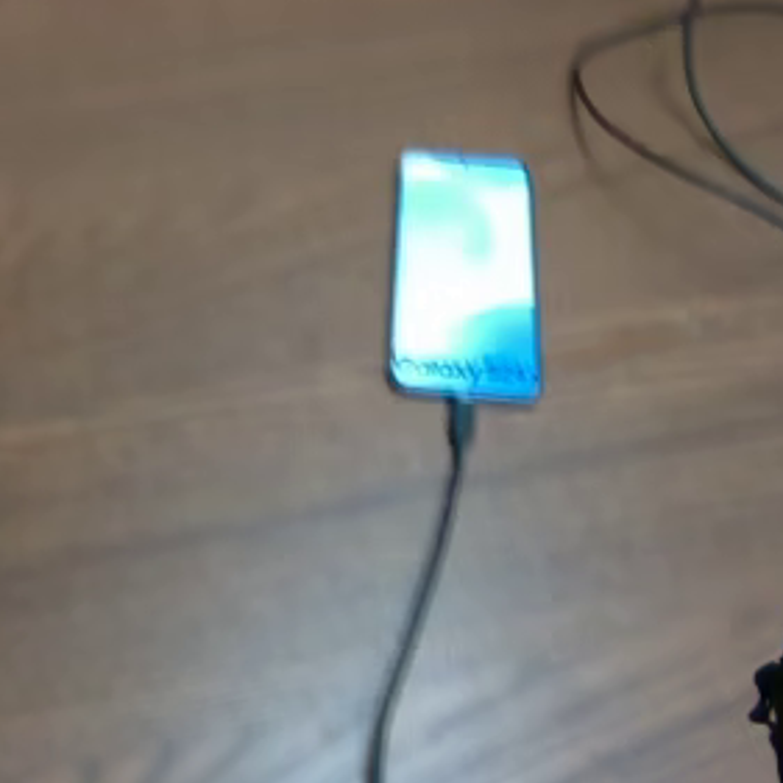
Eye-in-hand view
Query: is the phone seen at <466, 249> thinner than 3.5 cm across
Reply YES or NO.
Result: NO
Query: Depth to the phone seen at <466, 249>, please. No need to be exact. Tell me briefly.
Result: Roughly 49 cm from the viewpoint.
